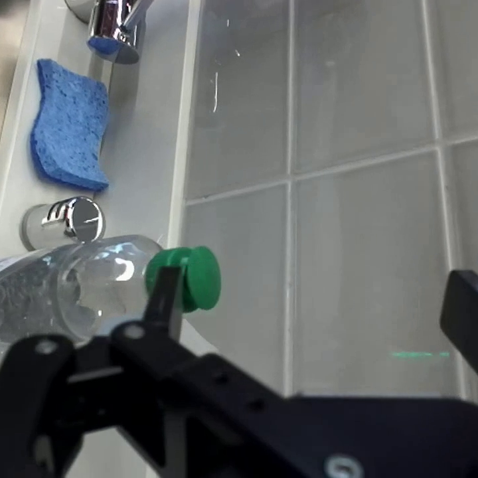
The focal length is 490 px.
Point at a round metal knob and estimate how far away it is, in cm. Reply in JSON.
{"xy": [64, 222], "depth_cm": 37.4}
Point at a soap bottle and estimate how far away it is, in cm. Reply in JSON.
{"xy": [40, 293], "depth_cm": 23.2}
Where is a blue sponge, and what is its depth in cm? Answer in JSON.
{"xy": [69, 126], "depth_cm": 43.3}
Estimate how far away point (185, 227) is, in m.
0.40
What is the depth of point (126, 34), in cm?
41.6
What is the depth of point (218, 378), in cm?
9.2
